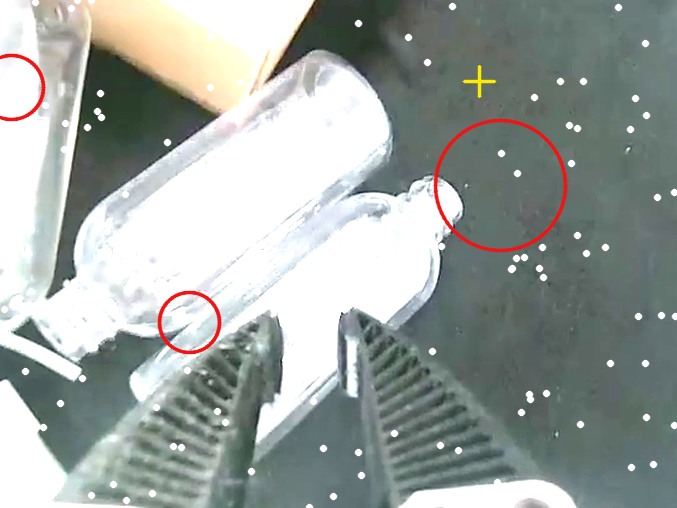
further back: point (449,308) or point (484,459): point (449,308)
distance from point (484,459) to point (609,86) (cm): 20.7
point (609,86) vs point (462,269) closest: point (462,269)
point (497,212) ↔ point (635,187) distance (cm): 6.7
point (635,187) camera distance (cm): 24.1
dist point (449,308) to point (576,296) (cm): 5.5
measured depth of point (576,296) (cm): 22.5
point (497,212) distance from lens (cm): 22.0
